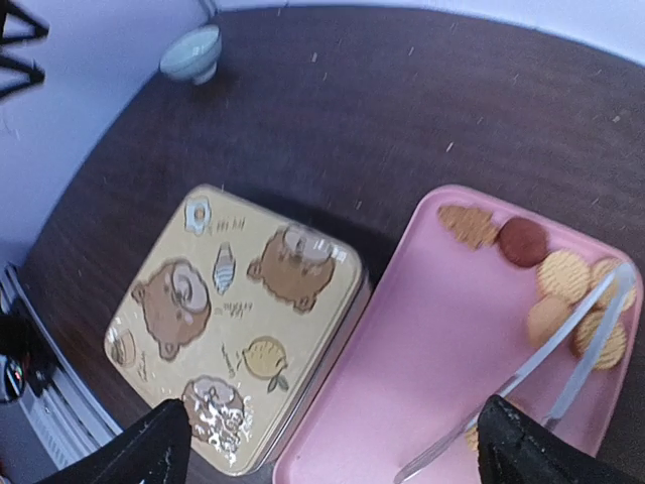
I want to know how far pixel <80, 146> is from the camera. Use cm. I'd estimate 52.9 centimetres.
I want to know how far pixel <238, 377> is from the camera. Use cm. I'd estimate 21.3 centimetres.
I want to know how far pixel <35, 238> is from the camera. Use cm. I'd estimate 48.2 centimetres.
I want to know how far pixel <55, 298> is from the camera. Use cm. I'd estimate 38.4 centimetres.
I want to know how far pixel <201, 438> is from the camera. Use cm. I'd estimate 19.8 centimetres.
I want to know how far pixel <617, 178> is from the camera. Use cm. I'd estimate 25.9 centimetres.
